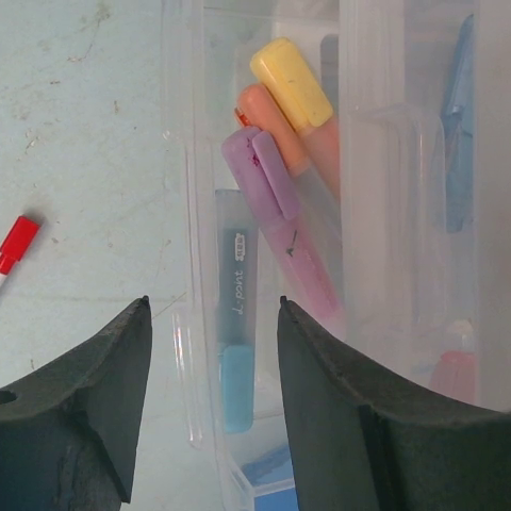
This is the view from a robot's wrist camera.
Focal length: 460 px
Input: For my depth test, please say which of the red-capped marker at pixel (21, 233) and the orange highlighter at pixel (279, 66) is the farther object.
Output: Farther: the red-capped marker
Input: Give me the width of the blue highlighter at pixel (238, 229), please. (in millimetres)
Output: My estimate is 18 mm.
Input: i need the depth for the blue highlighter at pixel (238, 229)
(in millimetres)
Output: 217 mm.
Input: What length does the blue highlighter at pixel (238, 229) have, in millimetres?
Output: 116 mm or so.
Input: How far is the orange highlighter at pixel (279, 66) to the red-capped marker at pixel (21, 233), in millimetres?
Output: About 166 mm.
